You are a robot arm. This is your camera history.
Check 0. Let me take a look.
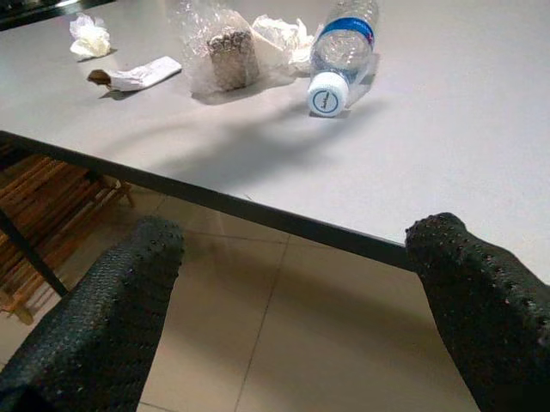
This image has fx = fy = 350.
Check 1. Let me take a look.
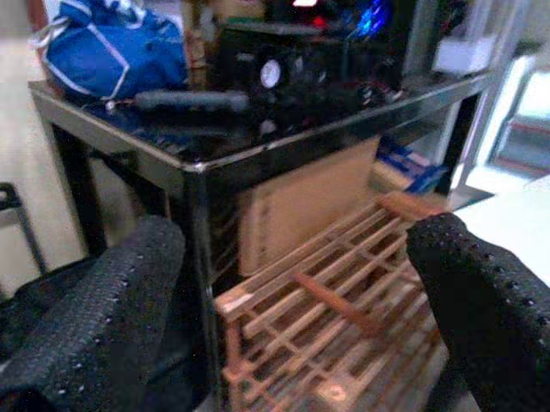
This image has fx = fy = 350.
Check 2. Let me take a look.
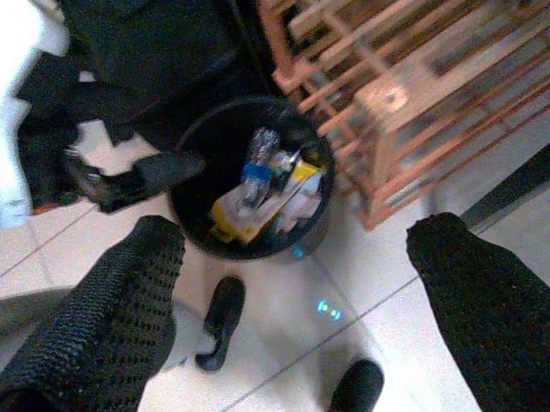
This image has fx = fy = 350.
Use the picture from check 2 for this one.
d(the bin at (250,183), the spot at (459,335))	20.1 inches
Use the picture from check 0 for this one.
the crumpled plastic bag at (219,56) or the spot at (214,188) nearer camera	the spot at (214,188)
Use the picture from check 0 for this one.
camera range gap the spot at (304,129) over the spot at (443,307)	7.7 inches
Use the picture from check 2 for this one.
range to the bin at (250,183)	22.7 inches
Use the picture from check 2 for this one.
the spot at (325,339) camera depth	24.8 inches
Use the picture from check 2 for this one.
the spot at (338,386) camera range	23.7 inches
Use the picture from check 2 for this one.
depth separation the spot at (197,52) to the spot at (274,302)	4.8 inches
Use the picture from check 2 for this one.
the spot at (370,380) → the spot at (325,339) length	3.9 inches
